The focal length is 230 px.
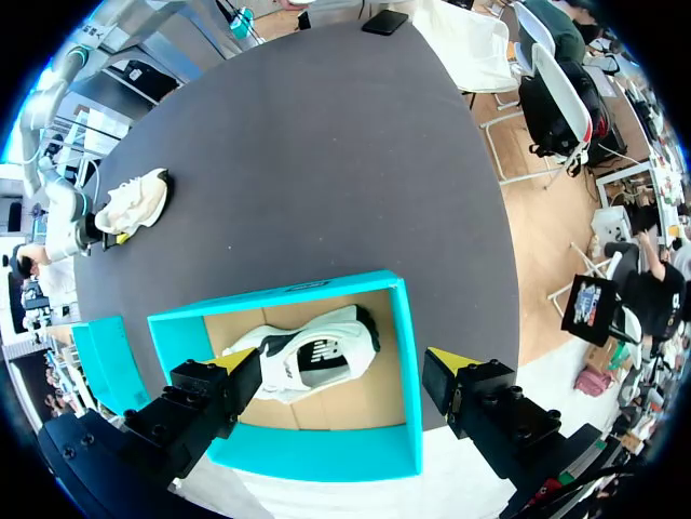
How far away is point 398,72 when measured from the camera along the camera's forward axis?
33.1 centimetres

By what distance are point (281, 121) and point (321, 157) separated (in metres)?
0.121

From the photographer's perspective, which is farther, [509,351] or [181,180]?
[181,180]

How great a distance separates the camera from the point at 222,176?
0.377 m

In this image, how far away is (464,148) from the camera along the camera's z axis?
325mm

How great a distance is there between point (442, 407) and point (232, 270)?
388 millimetres

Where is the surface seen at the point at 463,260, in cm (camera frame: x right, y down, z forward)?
(19.4, -0.8, 33.3)

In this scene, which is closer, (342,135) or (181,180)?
(342,135)

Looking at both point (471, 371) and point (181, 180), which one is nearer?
point (471, 371)

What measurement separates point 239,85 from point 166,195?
0.308 metres

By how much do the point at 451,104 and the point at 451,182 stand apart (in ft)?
0.572

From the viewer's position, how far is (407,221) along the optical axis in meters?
0.342

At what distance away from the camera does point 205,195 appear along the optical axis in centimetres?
38.3

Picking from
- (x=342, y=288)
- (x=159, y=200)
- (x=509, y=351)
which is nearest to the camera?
(x=342, y=288)

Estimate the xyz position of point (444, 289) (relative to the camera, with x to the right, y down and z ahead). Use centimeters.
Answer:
(16.1, 3.8, 33.8)

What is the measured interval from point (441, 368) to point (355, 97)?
17.33 inches

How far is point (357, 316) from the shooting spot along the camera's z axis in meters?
0.322

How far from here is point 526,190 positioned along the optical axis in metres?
0.985

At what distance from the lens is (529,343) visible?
39.60 inches

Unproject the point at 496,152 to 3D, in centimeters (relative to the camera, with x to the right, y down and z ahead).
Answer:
(89.6, -65.7, 100.0)

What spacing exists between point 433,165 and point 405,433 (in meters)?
0.466

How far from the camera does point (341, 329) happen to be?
0.277m

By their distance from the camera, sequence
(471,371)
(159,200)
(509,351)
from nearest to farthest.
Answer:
(471,371) < (509,351) < (159,200)
